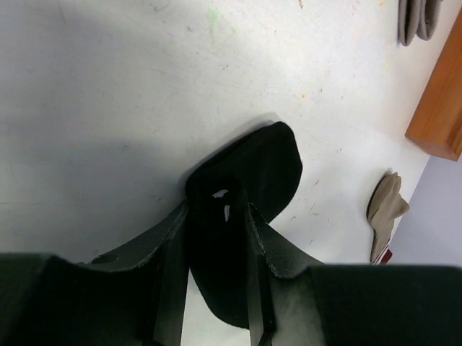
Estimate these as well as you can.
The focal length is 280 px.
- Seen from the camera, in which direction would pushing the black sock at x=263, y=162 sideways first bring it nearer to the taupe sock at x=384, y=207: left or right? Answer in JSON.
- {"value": "right"}
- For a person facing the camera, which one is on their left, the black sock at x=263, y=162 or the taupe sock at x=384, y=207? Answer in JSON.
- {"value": "the taupe sock"}
